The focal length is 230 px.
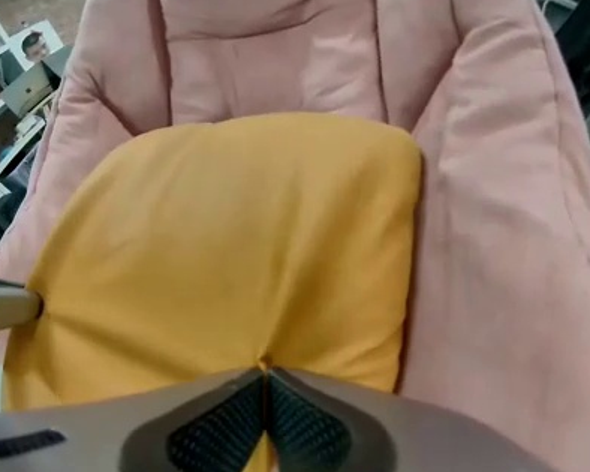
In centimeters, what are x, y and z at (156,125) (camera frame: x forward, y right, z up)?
(32.2, -22.8, 19.3)

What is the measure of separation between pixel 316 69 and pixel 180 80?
22.1cm

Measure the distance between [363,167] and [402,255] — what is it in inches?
2.50

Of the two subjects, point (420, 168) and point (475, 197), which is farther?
point (420, 168)

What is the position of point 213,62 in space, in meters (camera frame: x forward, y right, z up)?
(0.298, -0.121, 0.278)

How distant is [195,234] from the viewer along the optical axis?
0.446 ft

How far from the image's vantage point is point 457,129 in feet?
0.501

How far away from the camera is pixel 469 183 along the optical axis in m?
0.130

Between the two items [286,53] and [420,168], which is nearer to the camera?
[420,168]

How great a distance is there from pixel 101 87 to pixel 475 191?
478 millimetres

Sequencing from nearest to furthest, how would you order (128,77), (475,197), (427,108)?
1. (475,197)
2. (427,108)
3. (128,77)

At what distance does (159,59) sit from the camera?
0.289 meters

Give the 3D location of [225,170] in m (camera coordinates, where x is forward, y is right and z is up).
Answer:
(0.146, -0.046, 0.045)

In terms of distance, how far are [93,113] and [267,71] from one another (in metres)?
0.273

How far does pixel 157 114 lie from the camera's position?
317 mm

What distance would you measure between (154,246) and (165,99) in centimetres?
32.5

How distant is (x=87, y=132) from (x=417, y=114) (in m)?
0.440

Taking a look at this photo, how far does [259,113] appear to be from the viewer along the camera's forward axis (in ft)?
1.052

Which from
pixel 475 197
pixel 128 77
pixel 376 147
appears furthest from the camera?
pixel 128 77

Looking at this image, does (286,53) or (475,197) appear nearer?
(475,197)

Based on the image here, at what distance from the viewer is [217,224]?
0.137 m

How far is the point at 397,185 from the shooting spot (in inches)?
5.84

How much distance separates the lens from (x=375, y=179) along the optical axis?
14.5cm
